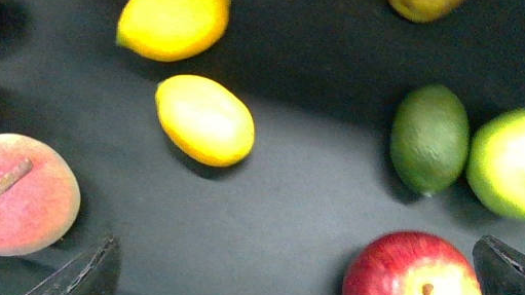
Query: Find the left/right offset of the yellow oval lemon relative to the tips of the gripper. No need to be exact.
Result: left by 73 millimeters
Query: 200 millimeters forward along the gripper axis — would that still leave it short of the yellow oval lemon?
Result: yes
Query: Seen from my wrist camera, is the yellow oval lemon above or below my line, and how far? No need to be exact.
Result: up by 10 millimeters
